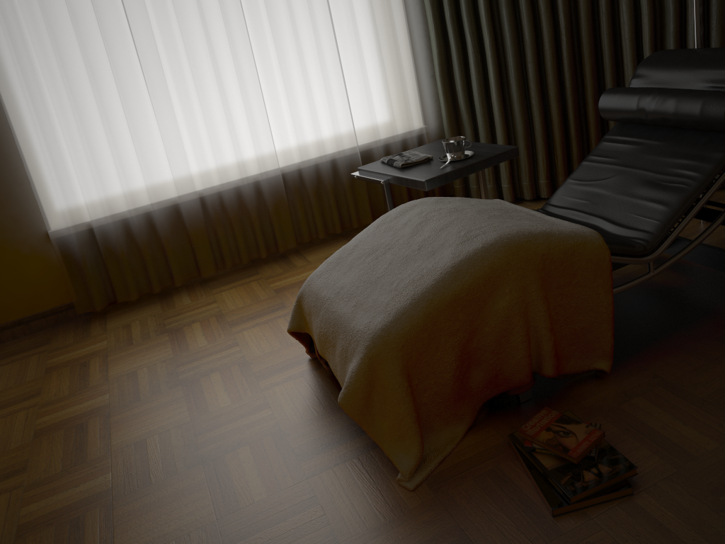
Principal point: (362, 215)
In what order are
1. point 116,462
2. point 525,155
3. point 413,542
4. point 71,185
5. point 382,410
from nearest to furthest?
point 413,542 → point 382,410 → point 116,462 → point 71,185 → point 525,155

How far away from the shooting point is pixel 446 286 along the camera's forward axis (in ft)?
5.51

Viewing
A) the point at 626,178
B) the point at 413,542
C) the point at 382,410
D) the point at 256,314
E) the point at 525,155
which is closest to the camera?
the point at 413,542

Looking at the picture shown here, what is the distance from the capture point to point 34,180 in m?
2.90

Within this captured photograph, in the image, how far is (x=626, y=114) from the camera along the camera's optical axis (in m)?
2.34

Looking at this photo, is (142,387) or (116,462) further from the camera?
(142,387)

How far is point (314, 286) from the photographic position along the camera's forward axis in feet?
6.77

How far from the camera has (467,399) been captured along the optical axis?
177 cm

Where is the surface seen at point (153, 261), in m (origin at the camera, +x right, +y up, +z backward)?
(-1.06, -0.23, -3.17)

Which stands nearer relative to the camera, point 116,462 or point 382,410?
point 382,410

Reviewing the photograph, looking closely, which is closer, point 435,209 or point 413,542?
point 413,542

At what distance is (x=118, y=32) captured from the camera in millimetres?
2912

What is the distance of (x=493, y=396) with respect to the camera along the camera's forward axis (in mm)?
1804

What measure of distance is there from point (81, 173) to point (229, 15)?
104 centimetres

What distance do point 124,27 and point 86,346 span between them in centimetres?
149

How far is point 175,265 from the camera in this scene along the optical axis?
3.21m

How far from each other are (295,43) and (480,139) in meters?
1.14

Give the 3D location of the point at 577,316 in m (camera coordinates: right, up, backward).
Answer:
(0.64, -0.30, -1.85)

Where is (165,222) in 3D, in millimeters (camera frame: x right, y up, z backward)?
(-993, -32, -3150)

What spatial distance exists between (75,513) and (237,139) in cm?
188

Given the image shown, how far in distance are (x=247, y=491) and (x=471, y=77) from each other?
7.98 feet

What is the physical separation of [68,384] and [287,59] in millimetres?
1828

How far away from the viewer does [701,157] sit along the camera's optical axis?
2070mm
